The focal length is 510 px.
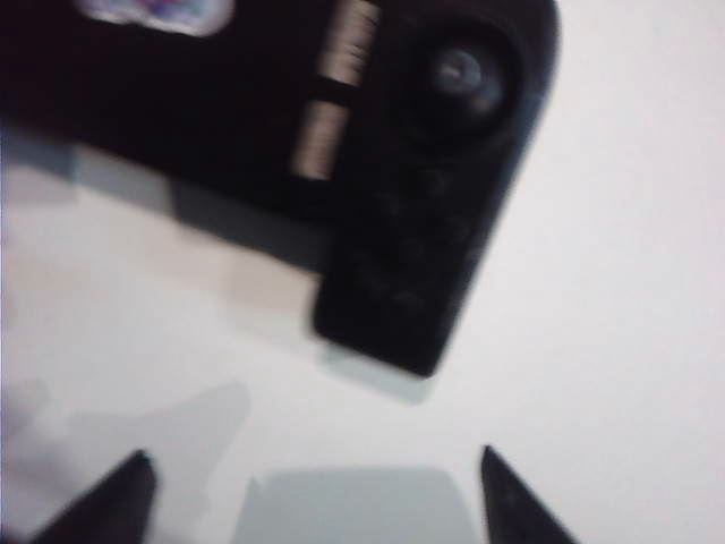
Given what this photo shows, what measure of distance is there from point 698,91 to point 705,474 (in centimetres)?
11.9

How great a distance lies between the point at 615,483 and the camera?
0.567ft

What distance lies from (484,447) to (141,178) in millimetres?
151

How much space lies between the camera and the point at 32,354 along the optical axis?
205 millimetres

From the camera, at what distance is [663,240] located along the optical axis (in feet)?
0.50

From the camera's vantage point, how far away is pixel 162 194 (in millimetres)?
179

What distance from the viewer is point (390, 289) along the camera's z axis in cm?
13.2

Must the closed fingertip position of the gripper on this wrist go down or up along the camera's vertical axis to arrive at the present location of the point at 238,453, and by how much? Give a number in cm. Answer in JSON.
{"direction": "down", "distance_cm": 3.3}

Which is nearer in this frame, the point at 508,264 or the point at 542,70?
the point at 542,70

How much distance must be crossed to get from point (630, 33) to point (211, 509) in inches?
8.64

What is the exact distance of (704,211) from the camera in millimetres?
149

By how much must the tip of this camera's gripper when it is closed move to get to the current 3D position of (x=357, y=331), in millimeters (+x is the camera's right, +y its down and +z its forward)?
(6, -21, 40)

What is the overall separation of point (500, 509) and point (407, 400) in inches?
3.72

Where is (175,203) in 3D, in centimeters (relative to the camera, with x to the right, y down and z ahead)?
(-6.7, -2.3, 17.9)

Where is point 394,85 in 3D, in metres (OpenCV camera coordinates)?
(0.006, -0.046, 0.129)

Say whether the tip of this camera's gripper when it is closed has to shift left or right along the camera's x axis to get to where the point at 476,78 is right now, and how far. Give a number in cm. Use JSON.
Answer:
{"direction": "right", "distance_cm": 3.3}

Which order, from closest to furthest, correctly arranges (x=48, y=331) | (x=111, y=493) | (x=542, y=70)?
(x=111, y=493)
(x=542, y=70)
(x=48, y=331)

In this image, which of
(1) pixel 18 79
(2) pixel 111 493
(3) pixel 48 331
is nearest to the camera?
(2) pixel 111 493

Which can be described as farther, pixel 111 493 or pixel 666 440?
pixel 666 440

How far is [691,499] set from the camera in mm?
169

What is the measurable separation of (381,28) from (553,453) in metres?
0.14

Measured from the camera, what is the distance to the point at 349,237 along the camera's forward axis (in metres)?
0.14

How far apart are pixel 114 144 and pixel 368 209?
0.245 ft

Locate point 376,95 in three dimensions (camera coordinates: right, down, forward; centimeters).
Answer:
(0.2, -4.4, 13.0)

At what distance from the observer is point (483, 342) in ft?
0.56

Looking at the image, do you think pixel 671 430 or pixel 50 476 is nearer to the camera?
pixel 671 430

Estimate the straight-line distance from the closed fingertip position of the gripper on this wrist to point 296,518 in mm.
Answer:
121
